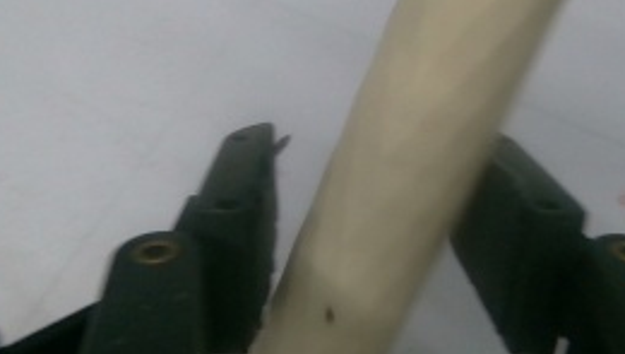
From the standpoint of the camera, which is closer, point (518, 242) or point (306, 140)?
point (518, 242)

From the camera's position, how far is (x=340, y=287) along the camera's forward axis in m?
0.085

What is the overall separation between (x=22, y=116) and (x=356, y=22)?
0.394 ft

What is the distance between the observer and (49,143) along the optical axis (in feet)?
0.576

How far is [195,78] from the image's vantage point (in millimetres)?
179

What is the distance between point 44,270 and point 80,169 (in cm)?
3.3

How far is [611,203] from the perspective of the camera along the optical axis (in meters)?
0.151

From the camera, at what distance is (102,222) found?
0.537 ft

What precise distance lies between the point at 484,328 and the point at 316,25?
0.112m

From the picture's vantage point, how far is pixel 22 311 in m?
0.156

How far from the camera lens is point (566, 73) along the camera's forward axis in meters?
0.166

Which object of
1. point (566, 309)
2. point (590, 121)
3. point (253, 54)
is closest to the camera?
point (566, 309)

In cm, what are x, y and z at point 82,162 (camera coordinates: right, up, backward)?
(-7.5, 0.5, -17.2)

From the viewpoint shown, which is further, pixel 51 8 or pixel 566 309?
pixel 51 8

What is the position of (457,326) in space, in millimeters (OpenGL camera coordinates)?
(40, -40, -143)

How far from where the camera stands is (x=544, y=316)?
0.078 m

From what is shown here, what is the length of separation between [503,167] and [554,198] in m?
0.010

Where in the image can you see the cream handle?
(390, 213)
